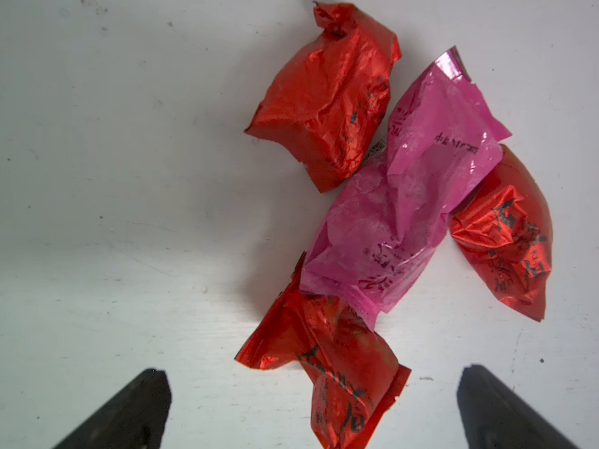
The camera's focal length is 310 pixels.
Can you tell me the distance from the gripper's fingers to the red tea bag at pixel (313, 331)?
41 mm
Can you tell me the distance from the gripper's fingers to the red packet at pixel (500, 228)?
127 mm
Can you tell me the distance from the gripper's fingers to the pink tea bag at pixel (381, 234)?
63 mm
